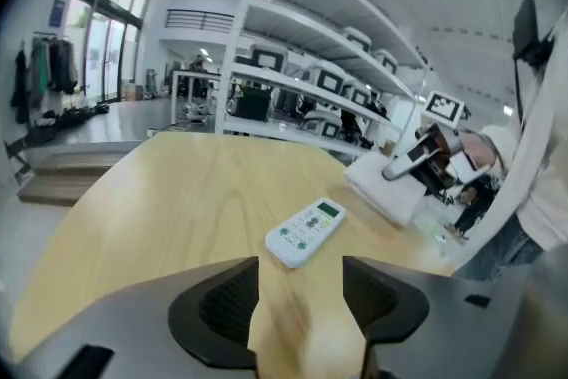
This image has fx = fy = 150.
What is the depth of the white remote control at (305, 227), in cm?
18.4
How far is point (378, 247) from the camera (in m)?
0.201
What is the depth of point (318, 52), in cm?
117.5
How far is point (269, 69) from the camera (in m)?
0.832
